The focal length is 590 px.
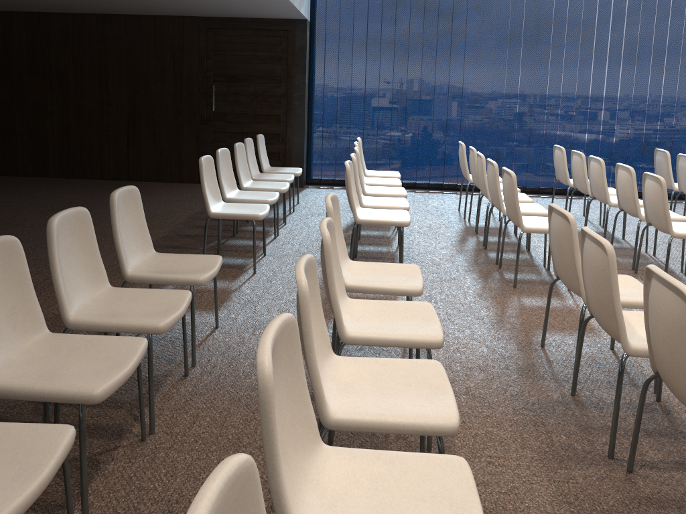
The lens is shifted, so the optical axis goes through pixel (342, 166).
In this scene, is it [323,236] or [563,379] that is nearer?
[323,236]

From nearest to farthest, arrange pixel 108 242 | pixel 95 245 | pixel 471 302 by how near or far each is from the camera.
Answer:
pixel 95 245
pixel 471 302
pixel 108 242

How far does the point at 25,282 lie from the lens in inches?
89.9

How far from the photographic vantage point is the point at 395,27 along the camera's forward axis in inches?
338

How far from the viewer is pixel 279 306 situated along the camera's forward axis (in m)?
4.00

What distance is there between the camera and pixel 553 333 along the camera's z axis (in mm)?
3688

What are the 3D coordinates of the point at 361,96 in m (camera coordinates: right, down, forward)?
(0.27, -1.05, 8.76)

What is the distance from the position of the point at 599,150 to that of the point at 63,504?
8240 mm

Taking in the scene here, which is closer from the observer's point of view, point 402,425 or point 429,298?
point 402,425

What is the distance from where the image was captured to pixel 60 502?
207 cm

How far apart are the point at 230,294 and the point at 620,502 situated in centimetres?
274

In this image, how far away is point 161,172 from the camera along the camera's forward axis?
8.82m

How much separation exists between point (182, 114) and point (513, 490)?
292 inches

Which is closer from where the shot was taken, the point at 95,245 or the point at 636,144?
the point at 95,245

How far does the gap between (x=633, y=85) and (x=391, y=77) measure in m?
3.51

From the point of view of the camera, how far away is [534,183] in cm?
878

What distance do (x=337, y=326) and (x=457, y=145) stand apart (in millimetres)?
6661

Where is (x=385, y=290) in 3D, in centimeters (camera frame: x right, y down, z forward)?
(22, 64, 304)

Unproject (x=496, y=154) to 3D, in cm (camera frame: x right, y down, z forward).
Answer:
(229, -18, 876)

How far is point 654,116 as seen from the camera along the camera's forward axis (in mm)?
8564

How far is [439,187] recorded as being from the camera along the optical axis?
29.1 feet

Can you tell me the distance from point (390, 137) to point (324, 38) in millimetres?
1766

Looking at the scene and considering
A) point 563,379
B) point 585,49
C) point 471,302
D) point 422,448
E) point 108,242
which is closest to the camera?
point 422,448
